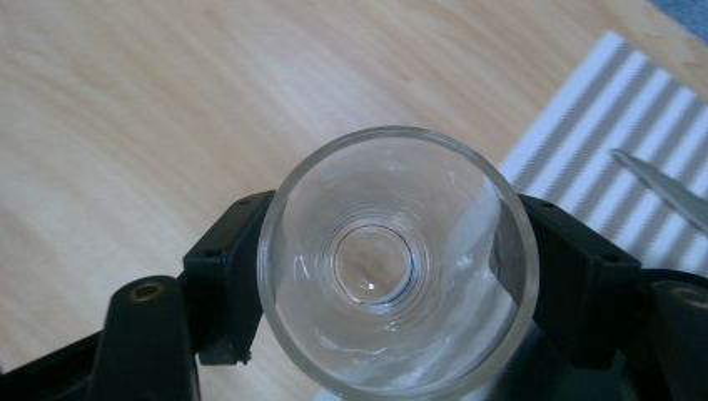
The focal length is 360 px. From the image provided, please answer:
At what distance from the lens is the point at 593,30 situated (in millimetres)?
285

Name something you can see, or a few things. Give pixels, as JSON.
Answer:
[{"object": "clear drinking glass", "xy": [398, 264]}]

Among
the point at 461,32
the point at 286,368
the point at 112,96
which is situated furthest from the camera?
the point at 461,32

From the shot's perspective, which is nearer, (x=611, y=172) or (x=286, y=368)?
(x=286, y=368)

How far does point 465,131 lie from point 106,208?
24.4 centimetres

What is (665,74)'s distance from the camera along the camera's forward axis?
0.924 feet

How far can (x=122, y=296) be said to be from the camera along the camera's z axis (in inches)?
2.56

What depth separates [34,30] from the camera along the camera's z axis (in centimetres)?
24.7

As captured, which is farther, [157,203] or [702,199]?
[702,199]

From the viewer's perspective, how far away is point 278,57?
0.846 ft

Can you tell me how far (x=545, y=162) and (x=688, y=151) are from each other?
11.5 centimetres

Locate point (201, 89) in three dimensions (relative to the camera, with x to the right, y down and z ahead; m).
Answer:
(-0.104, -0.076, 0.248)

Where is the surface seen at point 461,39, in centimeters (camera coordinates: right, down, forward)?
(8.2, -12.2, 27.3)

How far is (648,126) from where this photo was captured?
0.890 feet

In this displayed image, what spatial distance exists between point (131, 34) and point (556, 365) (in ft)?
1.166

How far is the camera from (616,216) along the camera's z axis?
25.5 cm

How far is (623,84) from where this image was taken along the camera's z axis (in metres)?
0.277
